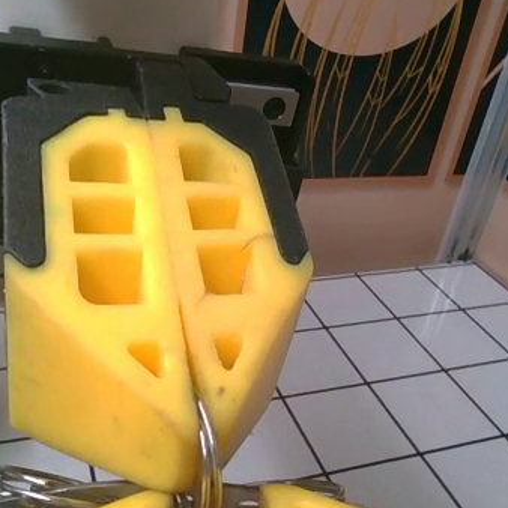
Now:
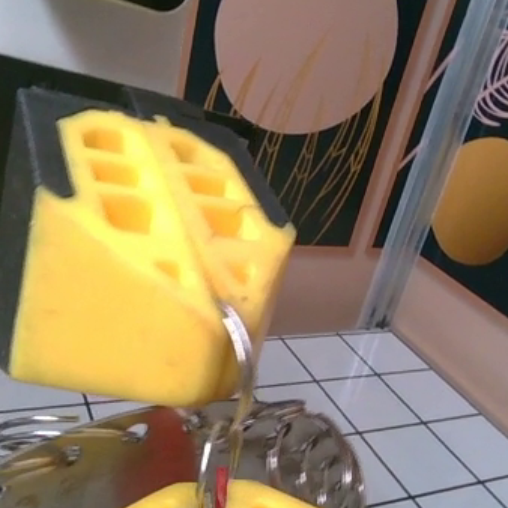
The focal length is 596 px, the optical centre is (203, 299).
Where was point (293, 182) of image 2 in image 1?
[366, 109]
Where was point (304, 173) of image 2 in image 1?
[378, 98]
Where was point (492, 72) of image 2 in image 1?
out of view
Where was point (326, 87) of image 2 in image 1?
[401, 0]
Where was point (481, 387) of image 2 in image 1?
out of view
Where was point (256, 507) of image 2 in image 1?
on the gripper
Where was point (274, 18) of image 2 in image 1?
out of view
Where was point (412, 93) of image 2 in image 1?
out of view
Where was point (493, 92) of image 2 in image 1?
out of view
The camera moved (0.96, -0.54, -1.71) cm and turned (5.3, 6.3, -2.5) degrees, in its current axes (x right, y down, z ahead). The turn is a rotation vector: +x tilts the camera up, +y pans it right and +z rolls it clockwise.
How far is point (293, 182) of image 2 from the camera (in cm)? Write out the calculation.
In image 1: (366, 109)
Lens distortion: small
Corrected for the turn = (366, 109) rotated by (-5.3, -6.3, 2.5) degrees = (301, 177)
Shift in x = 301 − 293 = 8 px, too small to triangulate
Depth by eye ≈ 82.8 cm
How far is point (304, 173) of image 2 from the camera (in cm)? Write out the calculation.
In image 1: (378, 98)
Lens distortion: small
Corrected for the turn = (378, 98) rotated by (-5.3, -6.3, 2.5) degrees = (312, 168)
Shift in x = 312 − 304 = 8 px, too small to triangulate
Depth by eye ≈ 82.7 cm
